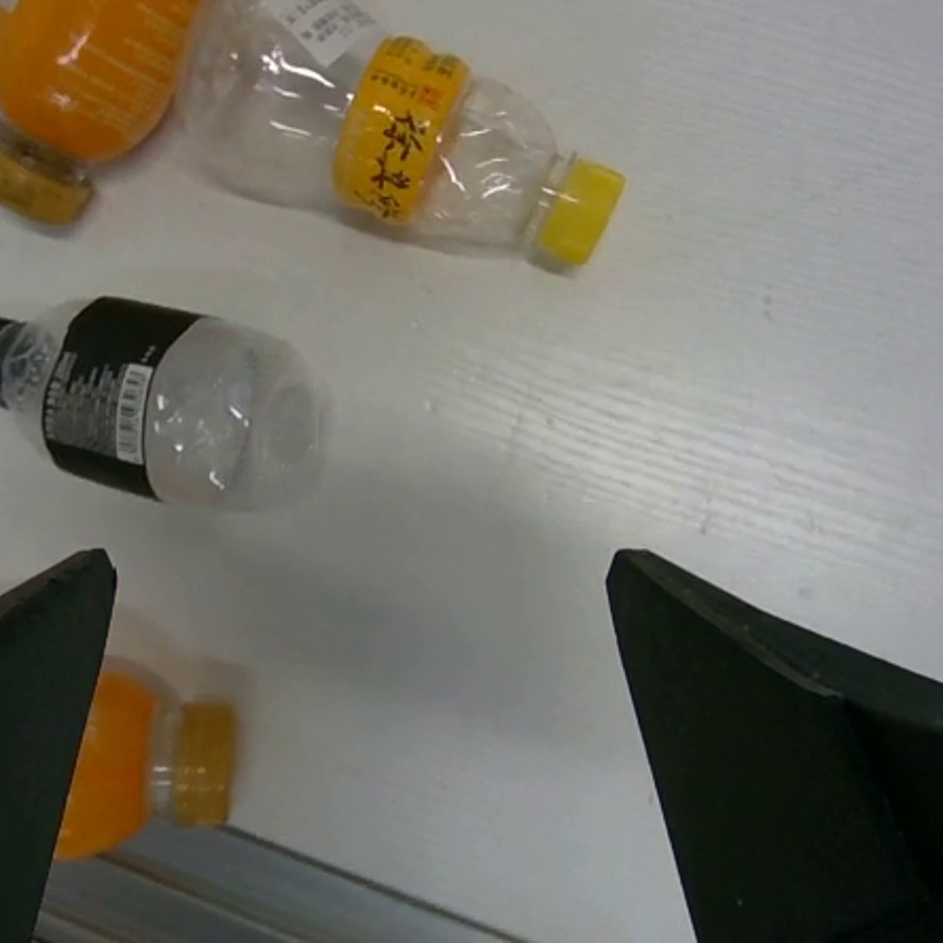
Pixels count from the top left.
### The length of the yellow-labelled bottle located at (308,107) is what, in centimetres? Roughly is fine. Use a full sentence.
The estimated length of the yellow-labelled bottle located at (308,107) is 15 centimetres.

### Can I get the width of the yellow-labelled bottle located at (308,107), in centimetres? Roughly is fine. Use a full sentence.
The real width of the yellow-labelled bottle located at (308,107) is roughly 6 centimetres.

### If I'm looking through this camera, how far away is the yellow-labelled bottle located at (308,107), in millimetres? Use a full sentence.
Along the camera's viewing axis, the yellow-labelled bottle located at (308,107) is 263 millimetres out.

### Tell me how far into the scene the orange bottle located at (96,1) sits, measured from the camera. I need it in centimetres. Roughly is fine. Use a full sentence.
In camera coordinates, the orange bottle located at (96,1) has a depth of 26 centimetres.

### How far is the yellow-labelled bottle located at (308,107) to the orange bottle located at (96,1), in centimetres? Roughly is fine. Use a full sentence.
The distance separating the yellow-labelled bottle located at (308,107) and the orange bottle located at (96,1) is roughly 7 centimetres.

